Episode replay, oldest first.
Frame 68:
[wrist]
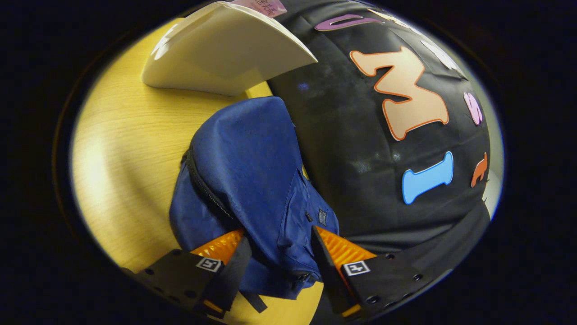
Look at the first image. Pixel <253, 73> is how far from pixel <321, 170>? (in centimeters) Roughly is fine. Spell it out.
Forty-one centimetres.
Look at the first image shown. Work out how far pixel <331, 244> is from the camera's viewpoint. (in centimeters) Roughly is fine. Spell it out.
Ten centimetres.
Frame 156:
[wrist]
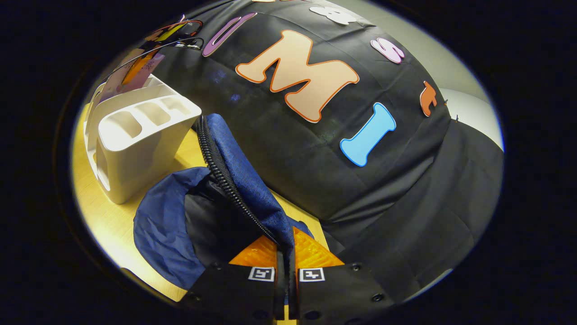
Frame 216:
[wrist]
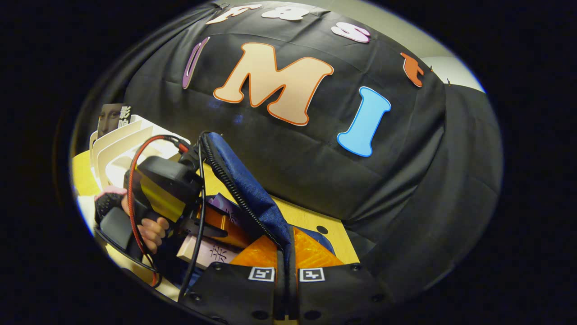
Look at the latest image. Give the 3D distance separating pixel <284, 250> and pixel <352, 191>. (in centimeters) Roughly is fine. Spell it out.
Fifty-three centimetres.
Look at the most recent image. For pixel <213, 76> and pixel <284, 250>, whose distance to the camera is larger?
Pixel <213, 76>.
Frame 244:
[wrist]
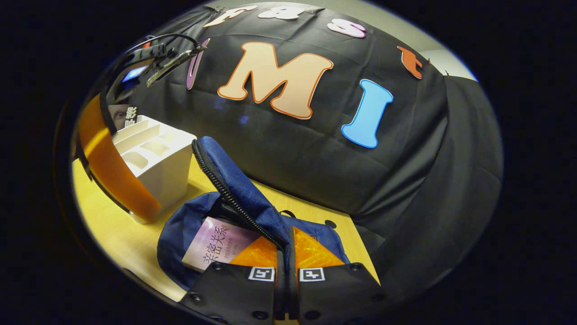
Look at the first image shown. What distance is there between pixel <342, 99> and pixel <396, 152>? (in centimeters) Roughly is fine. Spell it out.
Twenty-seven centimetres.
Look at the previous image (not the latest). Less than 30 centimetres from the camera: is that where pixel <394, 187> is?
Nope.
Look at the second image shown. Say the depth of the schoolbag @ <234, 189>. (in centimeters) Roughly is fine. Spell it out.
Nine centimetres.
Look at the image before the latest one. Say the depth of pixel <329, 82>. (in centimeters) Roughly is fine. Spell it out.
Forty-one centimetres.
